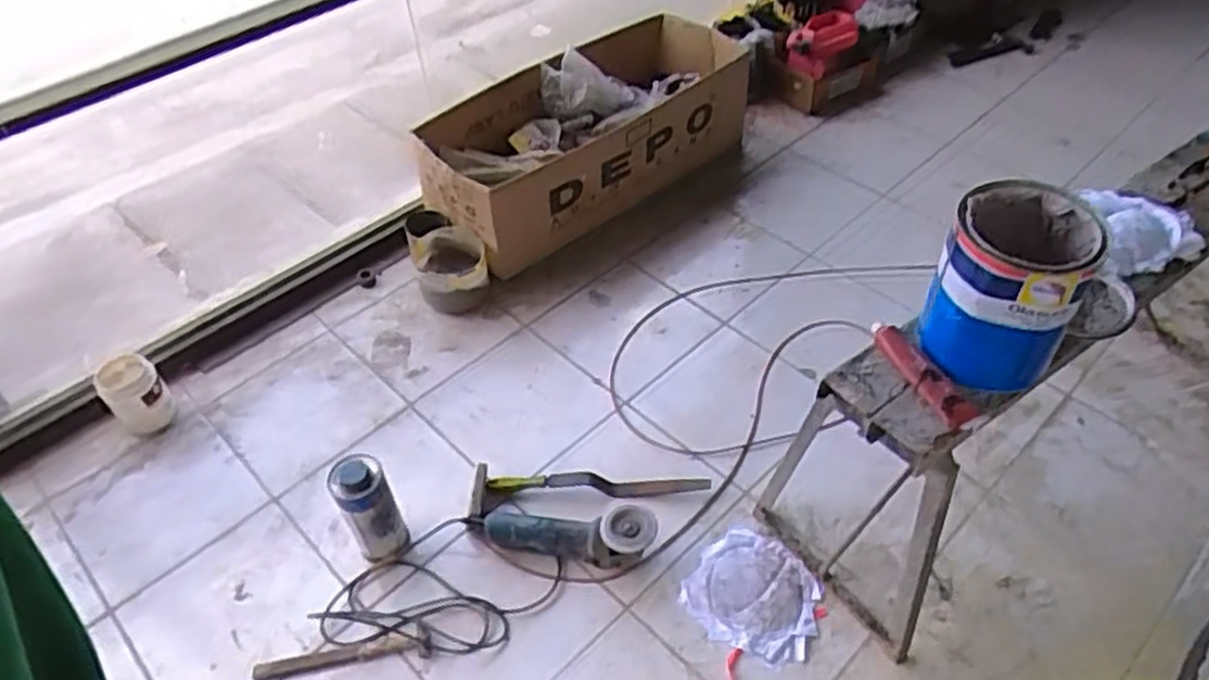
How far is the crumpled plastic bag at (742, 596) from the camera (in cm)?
133.8
